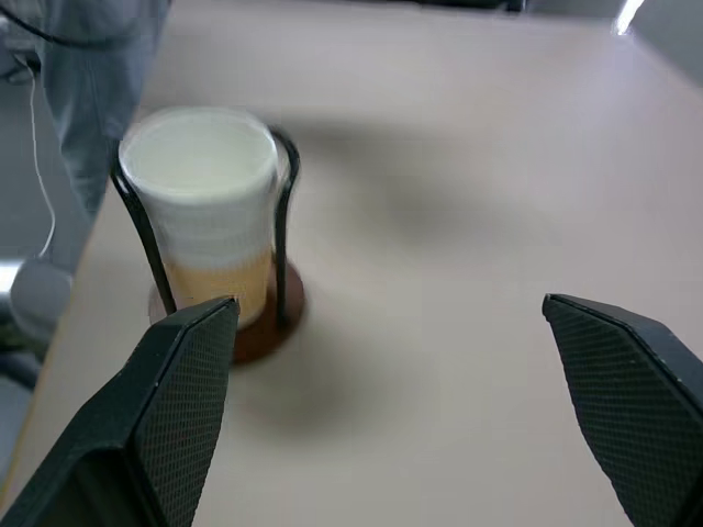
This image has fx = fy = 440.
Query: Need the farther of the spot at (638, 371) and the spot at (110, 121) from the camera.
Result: spot at (110, 121)
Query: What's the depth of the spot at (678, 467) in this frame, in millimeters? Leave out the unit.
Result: 63
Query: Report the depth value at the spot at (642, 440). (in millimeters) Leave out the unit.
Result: 70
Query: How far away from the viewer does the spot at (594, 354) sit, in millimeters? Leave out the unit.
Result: 84
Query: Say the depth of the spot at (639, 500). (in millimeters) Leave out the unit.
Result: 70
